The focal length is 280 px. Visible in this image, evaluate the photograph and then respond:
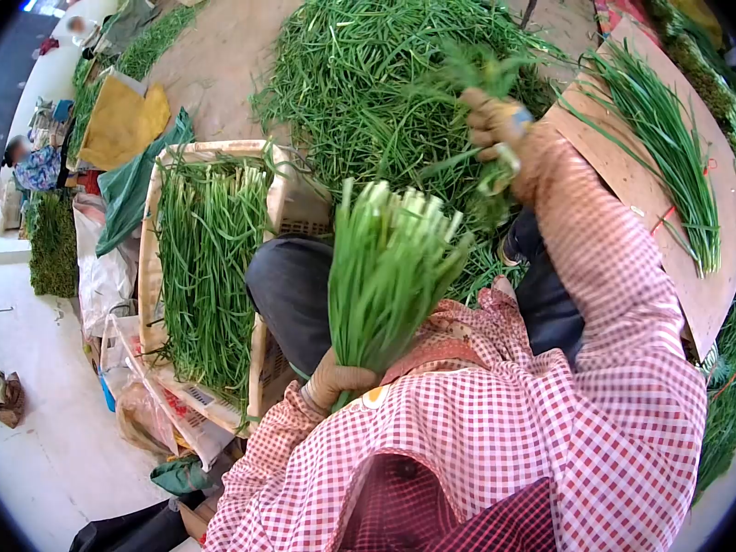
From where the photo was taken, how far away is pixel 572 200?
0.21 m

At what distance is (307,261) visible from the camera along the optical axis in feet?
1.37

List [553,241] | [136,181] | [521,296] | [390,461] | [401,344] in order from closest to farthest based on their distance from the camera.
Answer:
1. [390,461]
2. [553,241]
3. [401,344]
4. [521,296]
5. [136,181]

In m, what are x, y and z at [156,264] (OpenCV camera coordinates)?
(-0.626, -0.029, 0.662)

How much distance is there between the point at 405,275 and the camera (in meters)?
0.30

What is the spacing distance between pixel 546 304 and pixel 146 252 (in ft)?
3.05

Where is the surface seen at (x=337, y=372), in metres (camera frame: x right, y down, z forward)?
(-0.037, 0.117, 0.329)

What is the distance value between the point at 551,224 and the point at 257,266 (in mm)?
399

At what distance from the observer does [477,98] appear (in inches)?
9.78

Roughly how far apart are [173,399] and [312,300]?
743 millimetres

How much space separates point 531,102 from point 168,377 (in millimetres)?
1336

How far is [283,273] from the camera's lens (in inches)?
15.87

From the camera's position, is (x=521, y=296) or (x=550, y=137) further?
(x=521, y=296)

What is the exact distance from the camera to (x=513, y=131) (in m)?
0.23

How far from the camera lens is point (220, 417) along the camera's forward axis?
586mm

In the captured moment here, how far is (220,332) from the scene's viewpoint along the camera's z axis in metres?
0.59

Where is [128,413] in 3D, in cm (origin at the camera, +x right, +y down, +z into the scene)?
(-80.9, 47.4, 60.8)

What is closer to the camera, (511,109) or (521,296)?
(511,109)

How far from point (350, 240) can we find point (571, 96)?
1.326 ft

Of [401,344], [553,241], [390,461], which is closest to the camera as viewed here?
[390,461]

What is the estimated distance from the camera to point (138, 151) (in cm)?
105.0

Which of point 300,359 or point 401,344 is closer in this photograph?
point 401,344

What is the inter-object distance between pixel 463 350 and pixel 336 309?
0.16m
